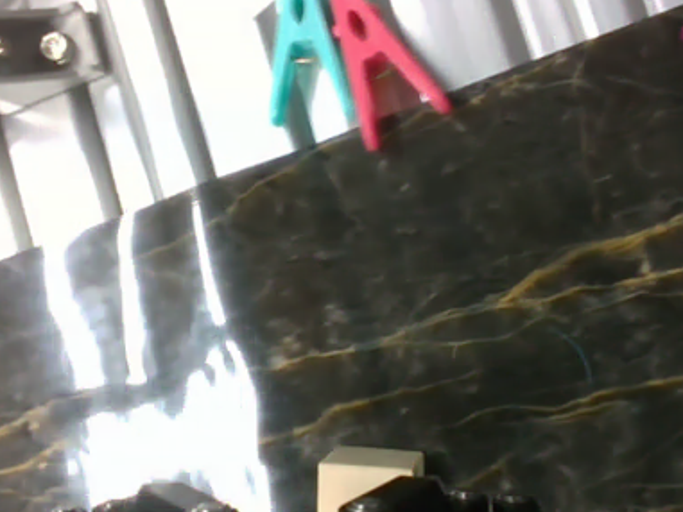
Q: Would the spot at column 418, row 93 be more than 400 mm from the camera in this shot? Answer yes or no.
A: No.
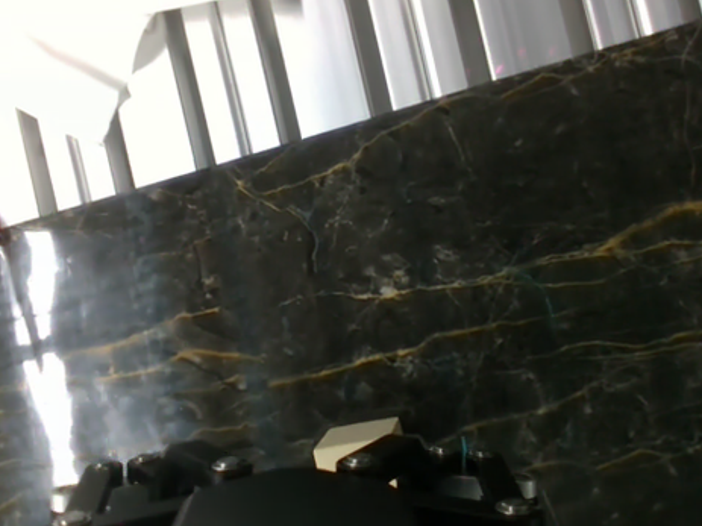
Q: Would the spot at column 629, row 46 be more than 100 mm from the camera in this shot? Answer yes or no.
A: Yes.
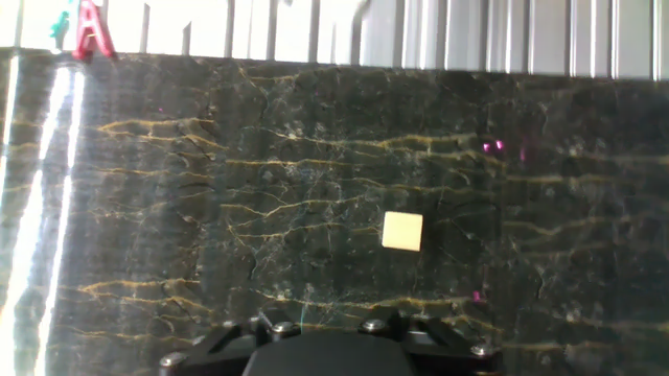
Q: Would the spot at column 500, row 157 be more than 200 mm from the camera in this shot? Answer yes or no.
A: Yes.
